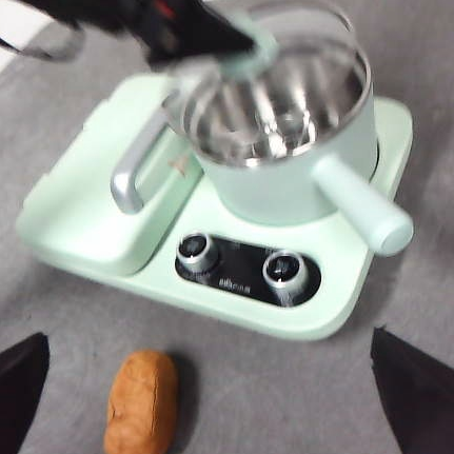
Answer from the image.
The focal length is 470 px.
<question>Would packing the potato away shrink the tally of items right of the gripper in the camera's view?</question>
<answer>No.</answer>
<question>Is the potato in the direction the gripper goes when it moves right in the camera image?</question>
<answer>No.</answer>
